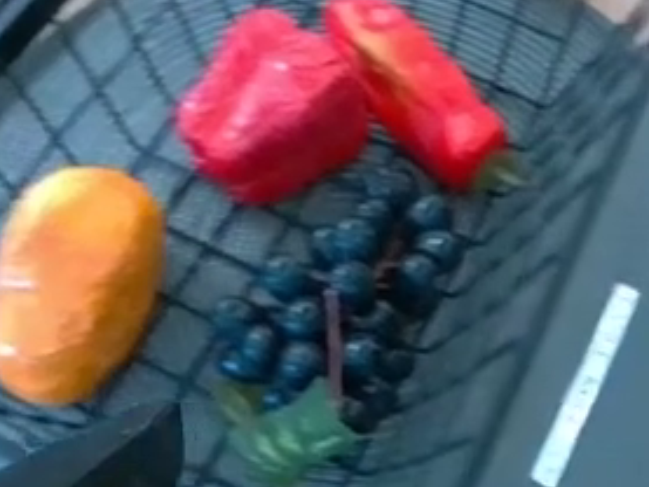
Operator: If this photo were rotated 180 degrees, would the red chili located at (418, 78) end up to the left or right of the orange fruit located at (76, 282)?
Robot: Left
Operator: Which side of the frame, right or left, would you cut away to lose the red chili located at (418, 78) while keeping the red pepper located at (268, 101)?
Robot: Right
Operator: Would pushing the orange fruit located at (76, 282) away from the red pepper located at (268, 101) send it rightward in this image?
Robot: No
